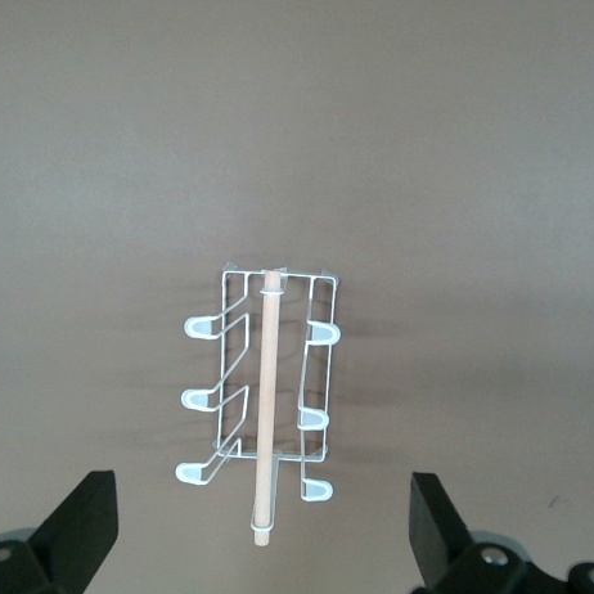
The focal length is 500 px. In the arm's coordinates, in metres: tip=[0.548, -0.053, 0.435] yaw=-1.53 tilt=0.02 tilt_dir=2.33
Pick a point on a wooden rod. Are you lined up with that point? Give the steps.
Wooden rod: pixel (271, 298)
Where the gripper would land: (293, 328)
Gap right in the picture ≈ -0.012 m
Gap up in the picture ≈ 0.049 m
Picture right, in the arm's axes = (cos(yaw), sin(yaw)) = (cos(-1.53), sin(-1.53)) = (0.041, -0.999)
Picture up, in the arm's axes = (-sin(yaw), cos(yaw)) = (0.999, 0.041)
Move = gap right × picture right + gap up × picture up = -0.012 × (0.041, -0.999) + 0.049 × (0.999, 0.041) = (0.048, 0.014) m
New position = tip + move = (0.548, -0.053) + (0.048, 0.014) = (0.596, -0.039) m
Length of the move = √(0.048² + 0.014²) = 0.050 m
Lined up (within 0.02 m)? 0.050 ≥ 0.02, so no
